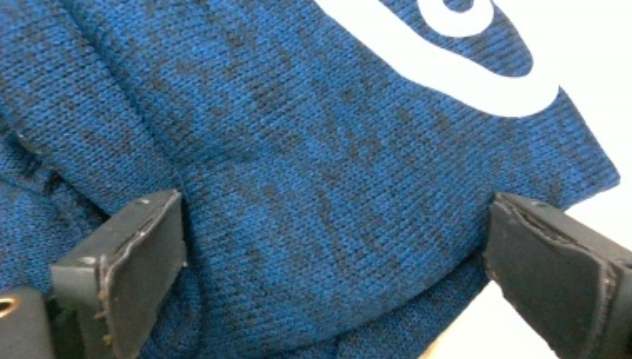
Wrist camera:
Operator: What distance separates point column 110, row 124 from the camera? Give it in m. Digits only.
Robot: 0.099
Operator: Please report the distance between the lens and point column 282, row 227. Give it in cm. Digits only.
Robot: 10.0
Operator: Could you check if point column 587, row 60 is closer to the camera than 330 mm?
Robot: yes
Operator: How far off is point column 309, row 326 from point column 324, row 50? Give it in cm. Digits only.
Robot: 8.0
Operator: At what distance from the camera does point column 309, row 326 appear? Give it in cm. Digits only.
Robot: 9.3
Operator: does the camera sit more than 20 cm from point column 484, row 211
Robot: no
